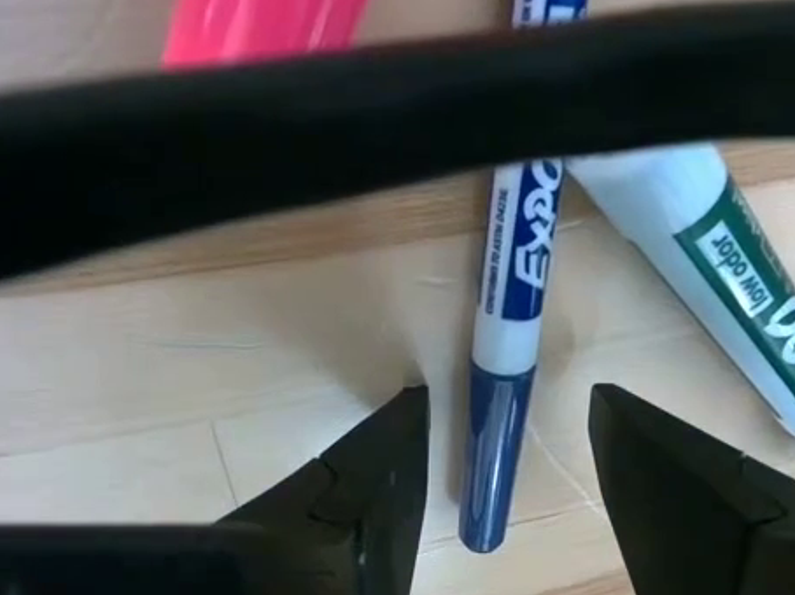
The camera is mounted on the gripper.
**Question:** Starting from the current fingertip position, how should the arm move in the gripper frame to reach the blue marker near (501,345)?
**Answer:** Move the gripper 0.4 cm to the left, 2.0 cm up and 1.3 cm back.

